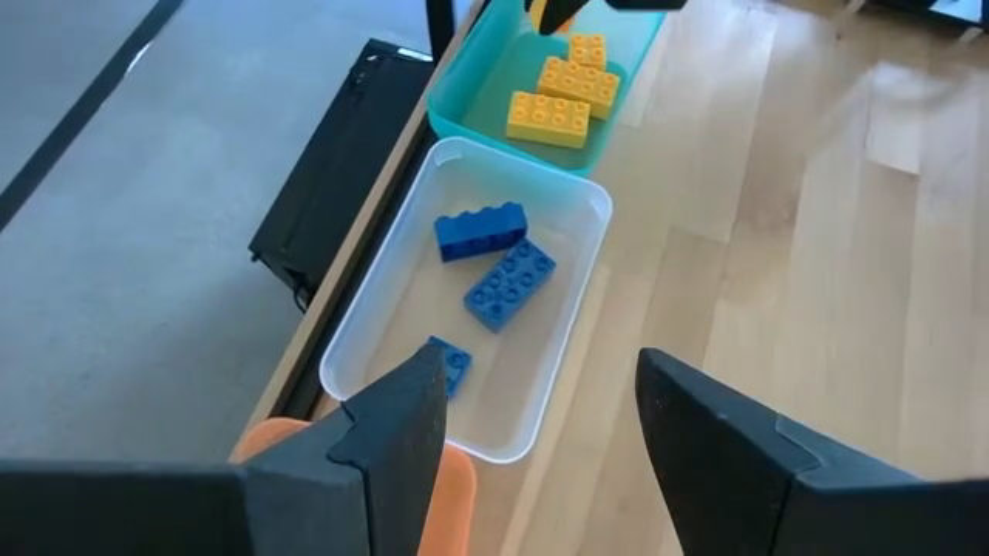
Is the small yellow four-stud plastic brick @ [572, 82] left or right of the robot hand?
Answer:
right
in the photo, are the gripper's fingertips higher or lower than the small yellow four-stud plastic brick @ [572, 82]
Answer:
Lower.
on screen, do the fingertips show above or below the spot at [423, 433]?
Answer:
Above.
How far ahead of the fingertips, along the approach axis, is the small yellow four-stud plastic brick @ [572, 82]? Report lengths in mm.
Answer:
345
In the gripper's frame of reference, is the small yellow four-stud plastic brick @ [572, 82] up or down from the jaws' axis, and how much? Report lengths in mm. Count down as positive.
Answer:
-71
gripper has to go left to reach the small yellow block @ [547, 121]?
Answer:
No.
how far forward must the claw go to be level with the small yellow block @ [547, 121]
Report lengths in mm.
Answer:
329
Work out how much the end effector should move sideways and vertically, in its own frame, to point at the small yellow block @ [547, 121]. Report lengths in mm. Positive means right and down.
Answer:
[28, -41]
